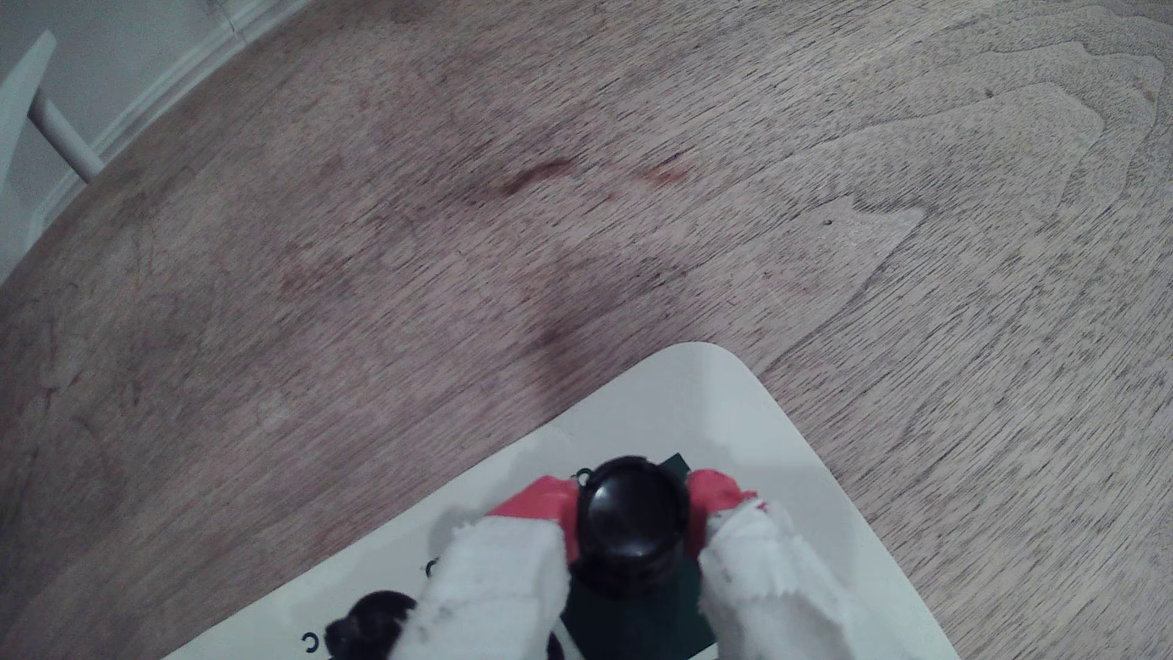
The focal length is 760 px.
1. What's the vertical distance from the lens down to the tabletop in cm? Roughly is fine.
roughly 15cm
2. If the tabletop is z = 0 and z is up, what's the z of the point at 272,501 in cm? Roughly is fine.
roughly 0cm
